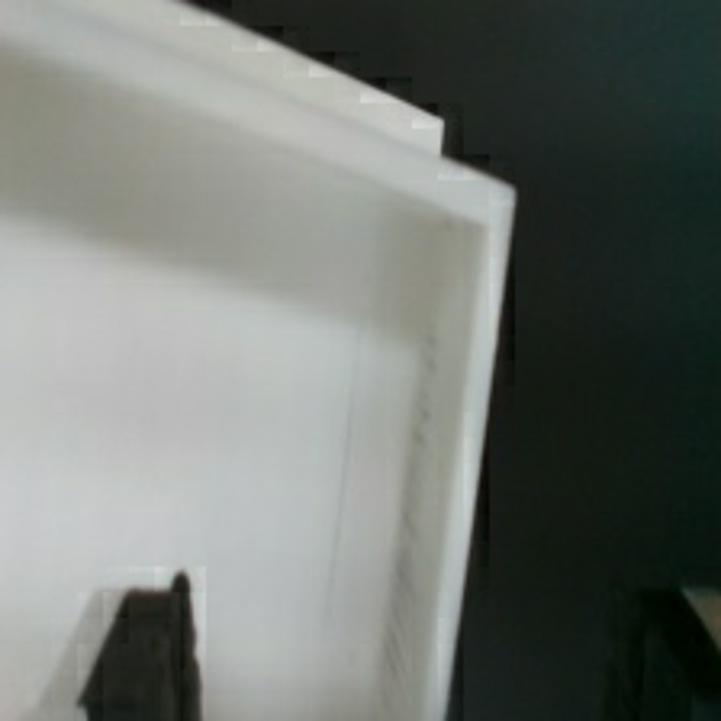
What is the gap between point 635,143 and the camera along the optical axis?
0.728ft

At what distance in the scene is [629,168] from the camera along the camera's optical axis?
22.2cm

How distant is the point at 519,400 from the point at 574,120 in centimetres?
7.0

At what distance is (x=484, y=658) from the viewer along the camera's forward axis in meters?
0.228

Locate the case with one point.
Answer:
(259,387)

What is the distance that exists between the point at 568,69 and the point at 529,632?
0.455 ft

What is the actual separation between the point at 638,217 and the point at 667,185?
0.65 inches

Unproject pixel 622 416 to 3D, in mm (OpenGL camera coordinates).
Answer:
(117, -16, -232)

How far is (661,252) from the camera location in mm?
229

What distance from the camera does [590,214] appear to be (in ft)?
0.719

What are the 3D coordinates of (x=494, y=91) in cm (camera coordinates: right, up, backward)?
(5.2, 5.9, -20.5)

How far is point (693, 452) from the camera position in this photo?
24.0 cm

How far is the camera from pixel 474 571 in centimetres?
22.3

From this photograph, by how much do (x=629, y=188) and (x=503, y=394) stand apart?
0.248ft

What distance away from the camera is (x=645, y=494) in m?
0.237
